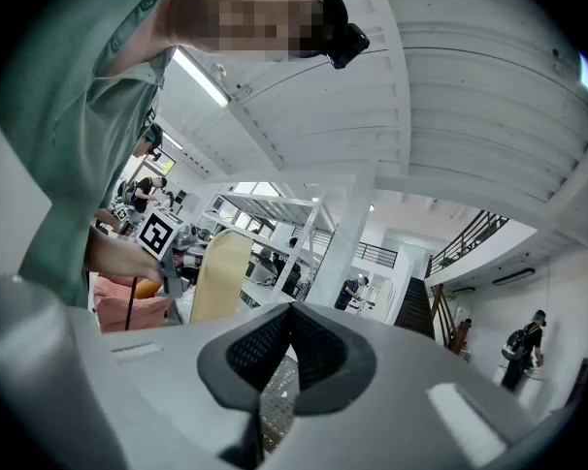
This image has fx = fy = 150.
closer one (the spot at (280, 248), the spot at (207, 194)) ... the spot at (280, 248)
the spot at (254, 266) distance from lens ... 1.3 meters
the spot at (279, 283) vs the spot at (157, 212) nearer ... the spot at (157, 212)
the spot at (288, 176) distance from lens ... 2.3 meters
the spot at (178, 191) distance from viewpoint ... 3.8 meters
distance the spot at (280, 248) to the spot at (157, 212) ... 0.9 meters
